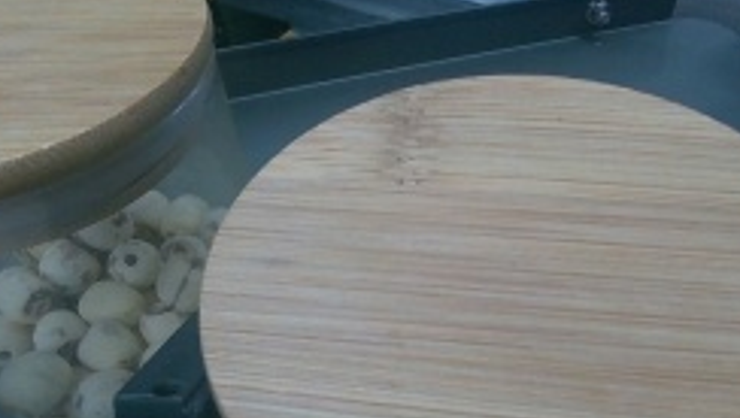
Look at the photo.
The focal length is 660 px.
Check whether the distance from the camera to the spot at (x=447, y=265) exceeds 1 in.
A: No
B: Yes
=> B: Yes
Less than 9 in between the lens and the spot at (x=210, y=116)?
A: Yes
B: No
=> A: Yes
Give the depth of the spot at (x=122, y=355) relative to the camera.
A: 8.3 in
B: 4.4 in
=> B: 4.4 in
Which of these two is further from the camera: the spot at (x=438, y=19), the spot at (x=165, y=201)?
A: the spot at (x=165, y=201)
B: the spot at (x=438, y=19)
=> B: the spot at (x=438, y=19)
